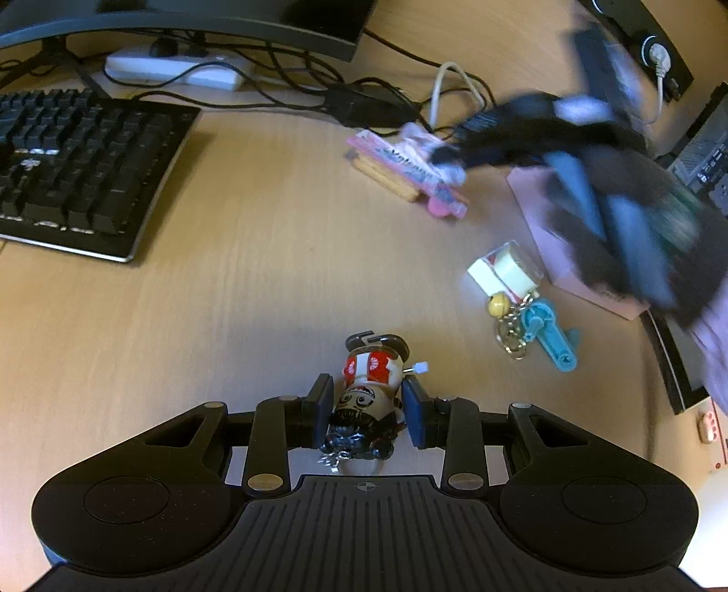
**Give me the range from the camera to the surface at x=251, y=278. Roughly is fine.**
Approx. 191 millimeters.

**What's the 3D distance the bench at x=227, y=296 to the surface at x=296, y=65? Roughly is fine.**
Approx. 326 millimeters.

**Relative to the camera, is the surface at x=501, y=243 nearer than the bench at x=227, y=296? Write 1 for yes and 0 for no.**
0

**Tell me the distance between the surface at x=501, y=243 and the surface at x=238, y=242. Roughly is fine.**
Approx. 255 millimeters.

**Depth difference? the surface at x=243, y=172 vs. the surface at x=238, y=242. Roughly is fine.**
Approx. 37 millimeters.

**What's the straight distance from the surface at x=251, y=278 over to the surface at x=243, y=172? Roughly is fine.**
Approx. 102 millimeters.

